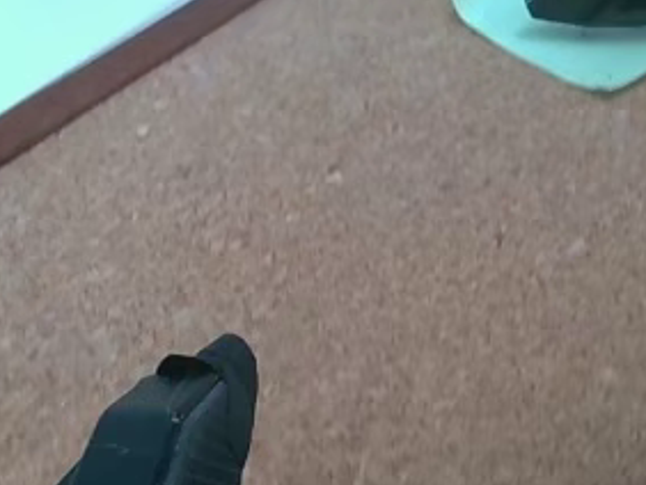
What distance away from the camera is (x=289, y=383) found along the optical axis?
17.3 cm

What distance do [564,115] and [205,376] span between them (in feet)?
0.51

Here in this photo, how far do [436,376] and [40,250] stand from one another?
0.10 meters

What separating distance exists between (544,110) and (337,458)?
0.380ft

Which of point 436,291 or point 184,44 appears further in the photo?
point 184,44

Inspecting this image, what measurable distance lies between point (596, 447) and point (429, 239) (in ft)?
0.21

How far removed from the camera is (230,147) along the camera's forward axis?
0.771 ft

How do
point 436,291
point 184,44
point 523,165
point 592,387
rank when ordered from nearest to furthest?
point 592,387 → point 436,291 → point 523,165 → point 184,44

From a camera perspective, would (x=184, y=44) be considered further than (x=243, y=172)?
Yes

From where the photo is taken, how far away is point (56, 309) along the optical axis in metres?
0.20

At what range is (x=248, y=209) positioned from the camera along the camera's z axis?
21.5 centimetres

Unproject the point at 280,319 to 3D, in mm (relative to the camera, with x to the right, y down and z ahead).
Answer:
(-8, 16, 187)

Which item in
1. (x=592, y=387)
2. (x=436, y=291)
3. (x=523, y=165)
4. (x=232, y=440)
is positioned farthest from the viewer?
(x=523, y=165)

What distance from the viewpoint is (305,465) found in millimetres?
159

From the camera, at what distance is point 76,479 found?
7.4cm

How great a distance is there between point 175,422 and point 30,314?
0.13 m

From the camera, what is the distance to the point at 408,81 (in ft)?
0.82

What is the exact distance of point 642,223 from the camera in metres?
0.20

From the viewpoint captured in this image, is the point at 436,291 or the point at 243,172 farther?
the point at 243,172

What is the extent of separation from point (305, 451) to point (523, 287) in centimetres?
5.8

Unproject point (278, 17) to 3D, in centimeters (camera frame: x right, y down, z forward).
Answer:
(-1.3, -6.9, 28.5)

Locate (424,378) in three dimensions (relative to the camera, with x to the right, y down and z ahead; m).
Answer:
(0.020, 0.026, 0.170)

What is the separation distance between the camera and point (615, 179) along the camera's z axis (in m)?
0.21
